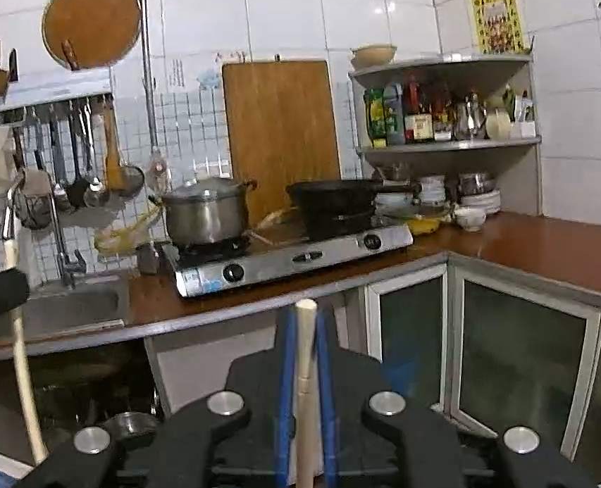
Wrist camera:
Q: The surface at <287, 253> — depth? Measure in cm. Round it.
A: approx. 117 centimeters
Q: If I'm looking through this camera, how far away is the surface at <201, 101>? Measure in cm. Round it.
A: approx. 149 centimeters
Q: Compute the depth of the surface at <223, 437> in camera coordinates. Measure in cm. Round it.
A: approx. 8 centimeters
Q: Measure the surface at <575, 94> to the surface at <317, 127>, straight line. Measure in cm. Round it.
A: approx. 102 centimeters
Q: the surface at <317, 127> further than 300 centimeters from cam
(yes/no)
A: no
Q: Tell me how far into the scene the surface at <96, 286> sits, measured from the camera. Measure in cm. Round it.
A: approx. 128 centimeters
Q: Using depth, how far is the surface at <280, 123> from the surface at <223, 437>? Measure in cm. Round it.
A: approx. 161 centimeters
